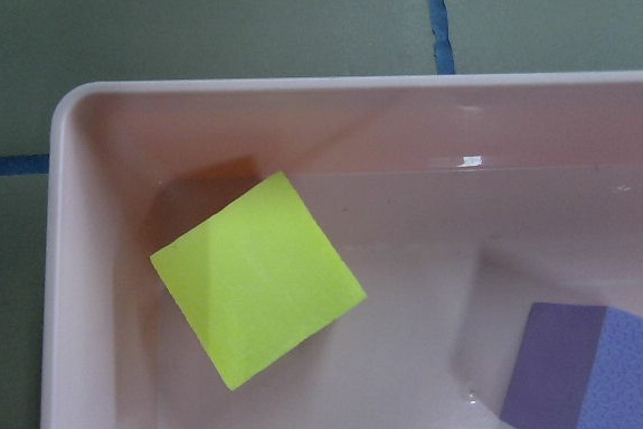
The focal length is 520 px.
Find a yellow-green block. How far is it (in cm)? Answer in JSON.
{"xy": [257, 278], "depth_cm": 20.4}
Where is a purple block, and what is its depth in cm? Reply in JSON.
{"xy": [580, 393], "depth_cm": 20.0}
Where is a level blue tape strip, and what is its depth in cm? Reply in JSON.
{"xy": [438, 50], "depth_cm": 28.8}
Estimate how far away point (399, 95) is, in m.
0.18
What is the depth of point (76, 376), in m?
0.17
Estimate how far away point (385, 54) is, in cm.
28.7
